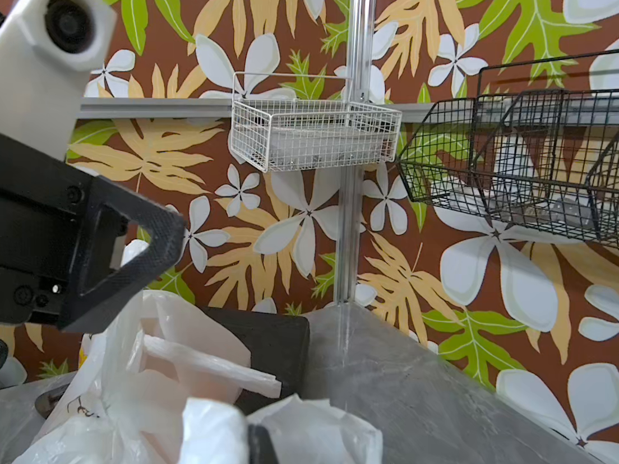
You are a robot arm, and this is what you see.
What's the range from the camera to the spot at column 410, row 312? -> 79.7 cm
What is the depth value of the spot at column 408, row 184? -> 69.6 cm
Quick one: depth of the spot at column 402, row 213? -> 78.3 cm
